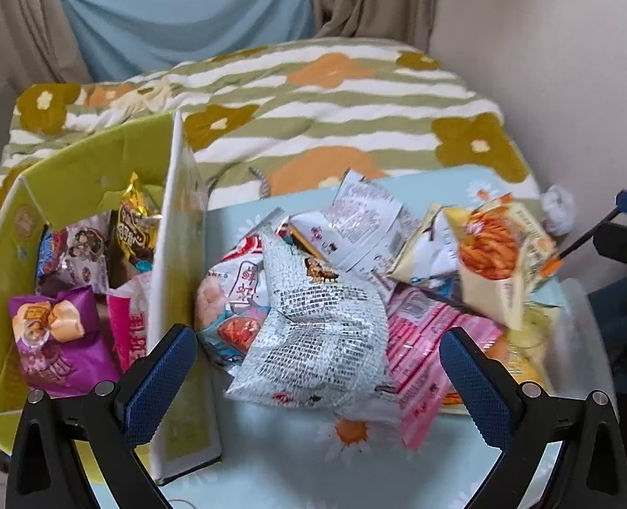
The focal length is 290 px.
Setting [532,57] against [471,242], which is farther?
[532,57]

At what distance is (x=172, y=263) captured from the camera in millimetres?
174

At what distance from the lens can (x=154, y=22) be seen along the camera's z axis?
2.878ft

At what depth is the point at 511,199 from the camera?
27.4 cm

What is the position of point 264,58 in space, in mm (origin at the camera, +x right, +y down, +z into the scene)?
(-176, -685, 834)

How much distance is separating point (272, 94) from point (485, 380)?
0.873 m

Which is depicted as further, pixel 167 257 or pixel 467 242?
pixel 467 242

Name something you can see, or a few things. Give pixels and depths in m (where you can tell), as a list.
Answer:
- silver packet (316, 333): 0.148 m
- gold packet (133, 225): 0.253 m
- purple packet (58, 342)
- white packet (363, 220): 0.233 m
- pink striped packet (429, 356): 0.177 m

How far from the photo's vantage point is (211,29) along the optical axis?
3.356 ft

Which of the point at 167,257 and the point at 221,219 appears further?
the point at 221,219

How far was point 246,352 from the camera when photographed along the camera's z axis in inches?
7.29

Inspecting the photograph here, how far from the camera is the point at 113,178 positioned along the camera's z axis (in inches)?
10.87

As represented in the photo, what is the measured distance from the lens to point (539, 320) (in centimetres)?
18.4

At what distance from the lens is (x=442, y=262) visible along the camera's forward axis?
0.726 ft

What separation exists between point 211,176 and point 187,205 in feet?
1.319

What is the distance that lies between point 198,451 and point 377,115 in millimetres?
785

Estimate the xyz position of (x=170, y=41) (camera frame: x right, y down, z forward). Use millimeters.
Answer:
(-715, -1038, 1000)

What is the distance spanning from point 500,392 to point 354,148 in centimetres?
64.2
